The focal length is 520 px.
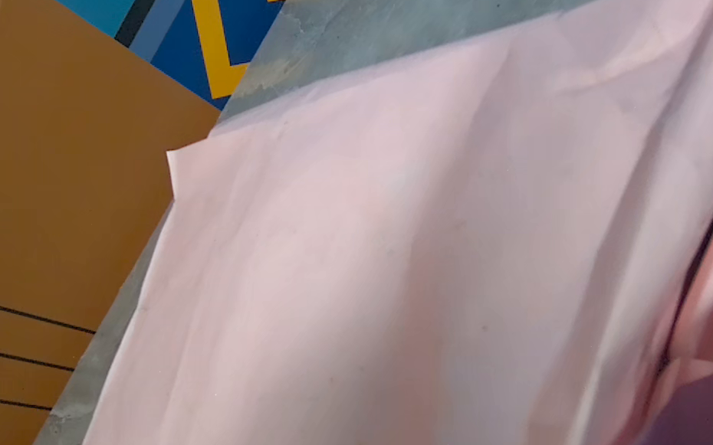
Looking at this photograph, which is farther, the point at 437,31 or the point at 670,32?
the point at 437,31

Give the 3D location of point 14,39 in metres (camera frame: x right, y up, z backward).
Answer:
(-0.213, 0.106, -0.362)

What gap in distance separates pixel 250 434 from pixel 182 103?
337mm

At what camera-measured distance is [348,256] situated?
135 millimetres

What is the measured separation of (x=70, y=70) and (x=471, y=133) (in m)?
0.350

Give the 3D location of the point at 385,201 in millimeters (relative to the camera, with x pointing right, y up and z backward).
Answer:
(8, 5, -133)

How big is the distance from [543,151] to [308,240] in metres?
0.072

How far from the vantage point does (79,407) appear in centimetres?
39.4

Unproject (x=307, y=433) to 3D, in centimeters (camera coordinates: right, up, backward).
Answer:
(-1.1, -4.6, -11.8)

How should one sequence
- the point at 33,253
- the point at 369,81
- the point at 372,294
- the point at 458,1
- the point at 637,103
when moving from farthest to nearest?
1. the point at 33,253
2. the point at 458,1
3. the point at 369,81
4. the point at 372,294
5. the point at 637,103

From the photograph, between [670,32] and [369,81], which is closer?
[670,32]

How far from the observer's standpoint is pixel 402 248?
12.3 cm

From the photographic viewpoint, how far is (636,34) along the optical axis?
0.097m

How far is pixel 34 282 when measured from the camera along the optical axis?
0.415m

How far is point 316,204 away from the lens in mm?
153

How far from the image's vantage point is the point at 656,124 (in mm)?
85

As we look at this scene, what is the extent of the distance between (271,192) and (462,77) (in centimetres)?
7.3

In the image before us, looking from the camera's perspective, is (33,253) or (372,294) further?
(33,253)

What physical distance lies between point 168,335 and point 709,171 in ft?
0.550

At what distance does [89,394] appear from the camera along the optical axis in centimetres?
39.2

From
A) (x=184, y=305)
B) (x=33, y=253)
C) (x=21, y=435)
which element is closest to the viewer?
(x=184, y=305)

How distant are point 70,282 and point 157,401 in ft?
0.988

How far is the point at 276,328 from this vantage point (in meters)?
0.142
